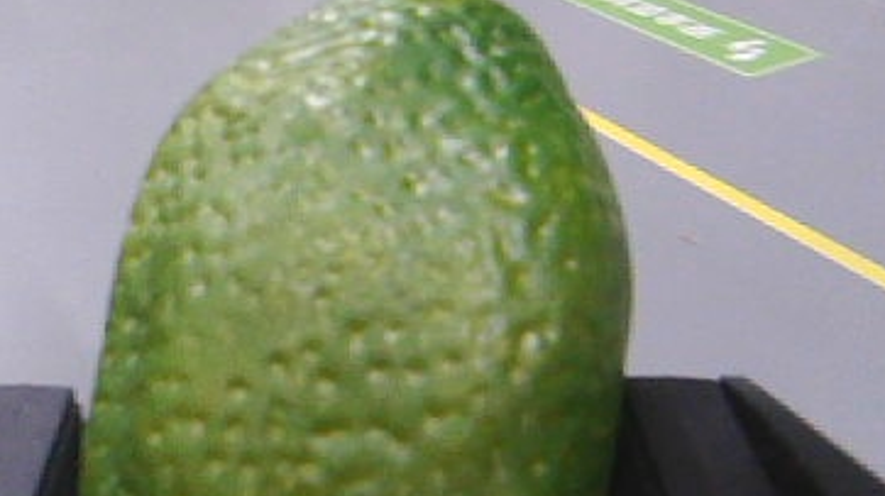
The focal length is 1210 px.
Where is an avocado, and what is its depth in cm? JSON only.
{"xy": [358, 333], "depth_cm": 9.9}
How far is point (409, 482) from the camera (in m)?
0.096
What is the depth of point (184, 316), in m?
0.105
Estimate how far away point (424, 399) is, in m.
0.097
